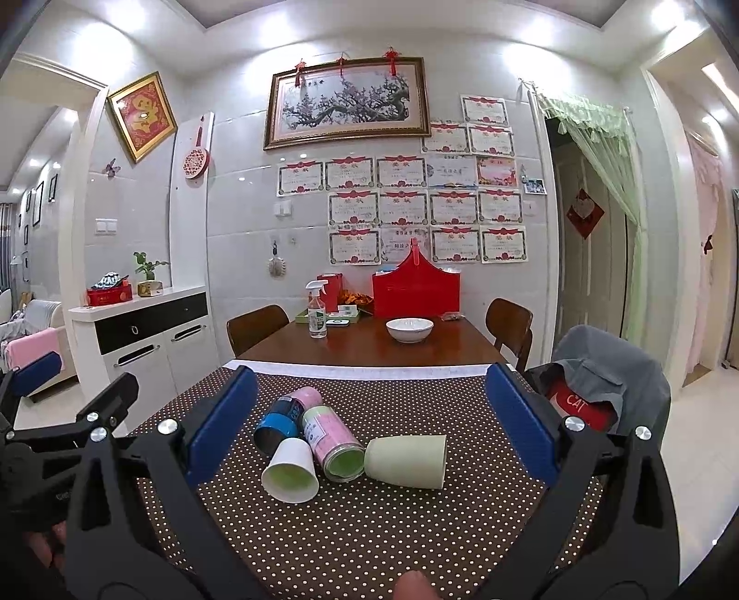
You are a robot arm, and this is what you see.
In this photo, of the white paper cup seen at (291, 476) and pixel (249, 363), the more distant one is pixel (249, 363).
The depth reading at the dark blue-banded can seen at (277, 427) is 38.1 cm.
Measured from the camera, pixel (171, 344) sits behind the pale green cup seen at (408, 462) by 95.7 cm.
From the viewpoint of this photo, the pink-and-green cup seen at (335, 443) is 34.7 cm away.
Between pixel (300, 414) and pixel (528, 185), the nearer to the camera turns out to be pixel (300, 414).
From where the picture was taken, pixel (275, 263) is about 158.7 cm away.
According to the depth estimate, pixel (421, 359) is 80.7 cm from the camera.
